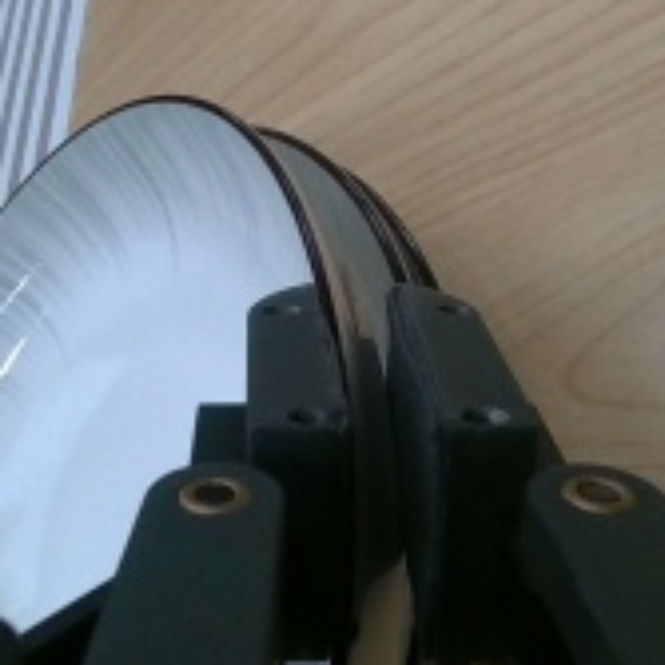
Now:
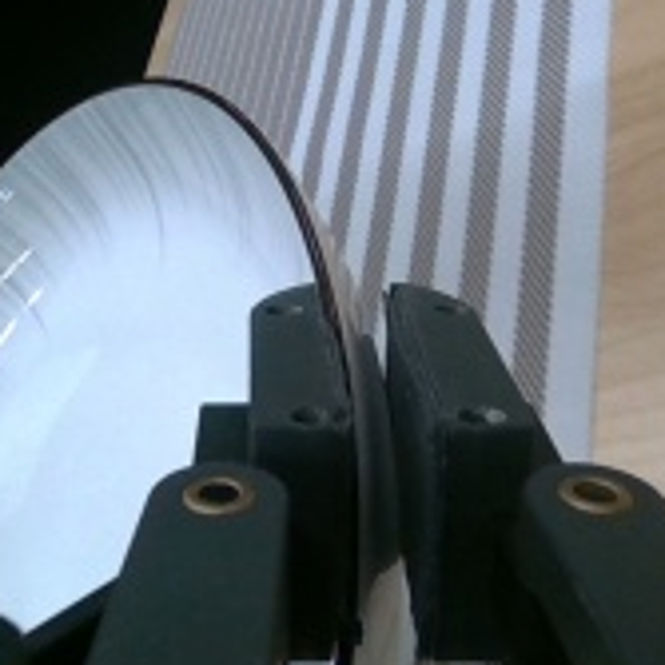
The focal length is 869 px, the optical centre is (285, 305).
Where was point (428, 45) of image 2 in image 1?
[6, 71]
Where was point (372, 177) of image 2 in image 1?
out of view
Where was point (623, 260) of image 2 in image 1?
hidden
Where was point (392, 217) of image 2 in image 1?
out of view
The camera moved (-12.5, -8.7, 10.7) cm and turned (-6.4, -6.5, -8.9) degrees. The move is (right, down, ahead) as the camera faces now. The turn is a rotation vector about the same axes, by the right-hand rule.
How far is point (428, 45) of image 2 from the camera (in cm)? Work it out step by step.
Same point in image 1: (6, 71)
Lens distortion: small
Corrected for the turn = (6, 71) rotated by (6.4, 6.5, 8.9) degrees = (149, -62)
Parallax in x = 149 − 428 = -279 px
Pixels from centre = 149 − 285 = -136 px
Depth = (focal length × move right − pixels from centre × move ahead) ÷ parallax = (869 × (-12.5) − (-136) × 10.7) ÷ (-279) = (-10862.5 − (-1455.2)) ÷ (-279) = -9407.3 ÷ (-279) = 33.7 cm
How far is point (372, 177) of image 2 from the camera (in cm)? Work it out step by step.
Same point in image 1: out of view, so can't triangulate
Estimated depth ≈ 33.1 cm
